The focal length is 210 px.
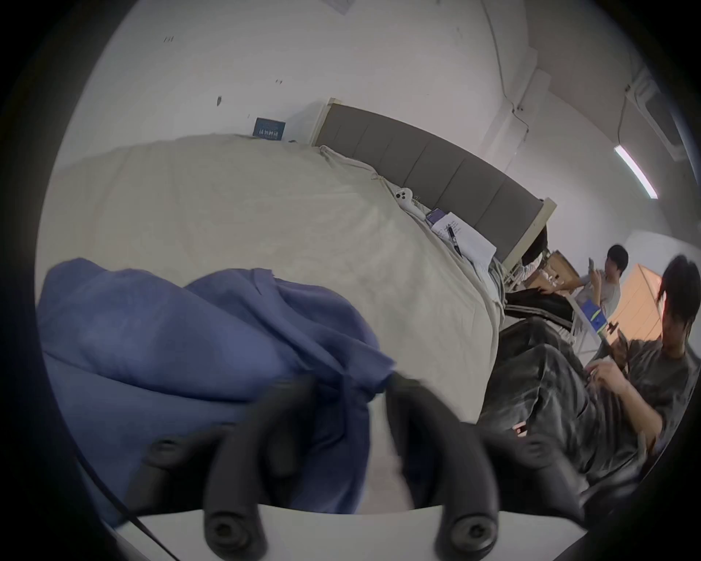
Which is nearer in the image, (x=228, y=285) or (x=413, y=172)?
(x=228, y=285)

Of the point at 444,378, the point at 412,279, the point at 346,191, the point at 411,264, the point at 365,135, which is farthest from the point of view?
the point at 365,135

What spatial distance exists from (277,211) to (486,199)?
2.220ft

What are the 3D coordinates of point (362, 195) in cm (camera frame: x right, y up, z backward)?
(3.3, 24.0, -55.1)

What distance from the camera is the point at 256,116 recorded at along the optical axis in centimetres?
74.5

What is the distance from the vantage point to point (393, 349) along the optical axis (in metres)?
0.212

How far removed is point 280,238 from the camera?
0.270 m

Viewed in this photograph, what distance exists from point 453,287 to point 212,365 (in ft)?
1.314

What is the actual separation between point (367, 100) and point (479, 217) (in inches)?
45.32

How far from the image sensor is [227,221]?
0.816 feet

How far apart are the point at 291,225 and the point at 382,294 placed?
0.569 ft

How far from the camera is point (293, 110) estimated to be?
85.1cm

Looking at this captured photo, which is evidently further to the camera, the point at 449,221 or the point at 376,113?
the point at 376,113

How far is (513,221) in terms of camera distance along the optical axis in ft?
1.808

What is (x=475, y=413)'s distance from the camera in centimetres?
18.2

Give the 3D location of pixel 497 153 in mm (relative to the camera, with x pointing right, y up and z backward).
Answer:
(3281, 2859, -3310)

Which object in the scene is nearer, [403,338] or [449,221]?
[403,338]

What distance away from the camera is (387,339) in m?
0.220

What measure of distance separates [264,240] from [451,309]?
0.304 meters

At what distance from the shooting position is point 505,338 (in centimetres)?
55.2

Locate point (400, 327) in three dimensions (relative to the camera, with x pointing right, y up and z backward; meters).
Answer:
(0.060, -0.056, -0.243)

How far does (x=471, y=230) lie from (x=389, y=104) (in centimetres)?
131.2

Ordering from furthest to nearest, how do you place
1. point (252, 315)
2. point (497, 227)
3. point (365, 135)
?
1. point (365, 135)
2. point (497, 227)
3. point (252, 315)
